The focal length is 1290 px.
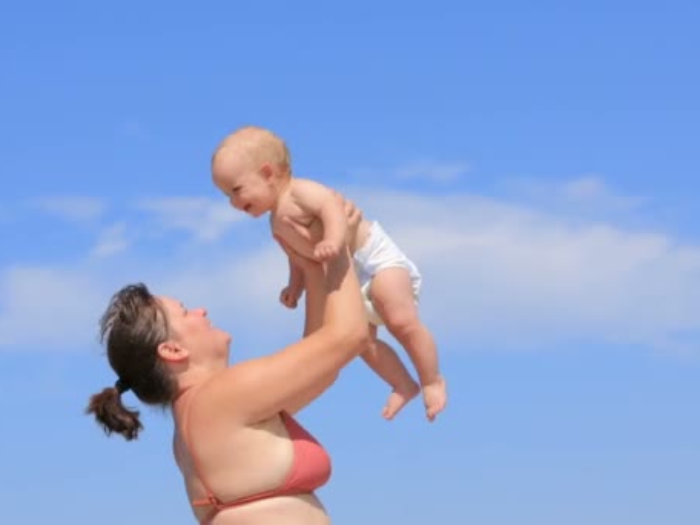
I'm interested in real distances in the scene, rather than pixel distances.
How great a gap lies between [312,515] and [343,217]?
4.87 ft

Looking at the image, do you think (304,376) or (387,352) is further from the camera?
(387,352)

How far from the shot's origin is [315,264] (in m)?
6.89

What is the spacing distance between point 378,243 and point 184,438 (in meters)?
1.63

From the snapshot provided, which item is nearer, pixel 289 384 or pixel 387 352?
pixel 289 384

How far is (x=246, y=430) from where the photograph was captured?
20.3 ft

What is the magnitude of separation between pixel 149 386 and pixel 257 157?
130 cm

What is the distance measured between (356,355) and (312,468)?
2.01ft

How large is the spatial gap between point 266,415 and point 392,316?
126cm

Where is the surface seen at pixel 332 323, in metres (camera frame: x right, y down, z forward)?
(-0.09, 0.30, 6.34)

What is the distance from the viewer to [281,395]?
6.17 meters

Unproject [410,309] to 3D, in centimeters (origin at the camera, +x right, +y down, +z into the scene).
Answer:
(34, 26, 724)

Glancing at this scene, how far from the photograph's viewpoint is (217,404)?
6188 mm

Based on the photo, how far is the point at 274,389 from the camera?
6.16 m

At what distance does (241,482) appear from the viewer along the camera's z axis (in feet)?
20.3

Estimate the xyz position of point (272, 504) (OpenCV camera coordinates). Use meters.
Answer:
(-0.37, 1.16, 6.19)

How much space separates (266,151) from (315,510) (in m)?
1.86

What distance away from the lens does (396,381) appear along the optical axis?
292 inches

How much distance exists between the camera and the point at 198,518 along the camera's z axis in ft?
21.6

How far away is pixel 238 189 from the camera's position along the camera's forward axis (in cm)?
672
